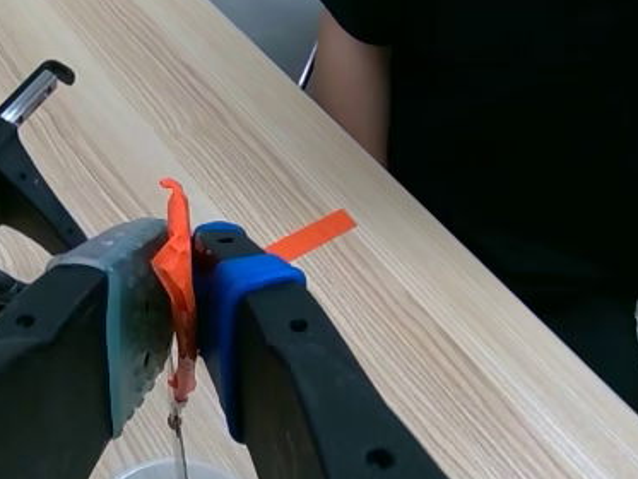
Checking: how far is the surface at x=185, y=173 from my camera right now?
approximately 0.534 meters
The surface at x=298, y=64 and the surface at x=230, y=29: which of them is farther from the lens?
the surface at x=298, y=64
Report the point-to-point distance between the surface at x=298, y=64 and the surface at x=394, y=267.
approximately 0.591 meters
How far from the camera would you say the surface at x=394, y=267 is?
approximately 0.527 meters
